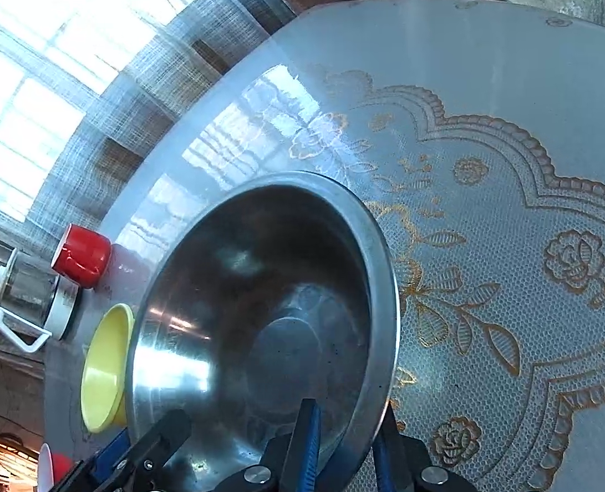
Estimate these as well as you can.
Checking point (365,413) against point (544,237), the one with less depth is point (365,413).
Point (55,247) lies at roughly 33 inches from the camera.
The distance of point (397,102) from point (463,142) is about 3 inches.
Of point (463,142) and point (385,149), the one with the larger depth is point (385,149).
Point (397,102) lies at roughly 9 inches from the camera.
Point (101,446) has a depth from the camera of 11 inches.
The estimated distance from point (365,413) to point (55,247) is 42 inches.
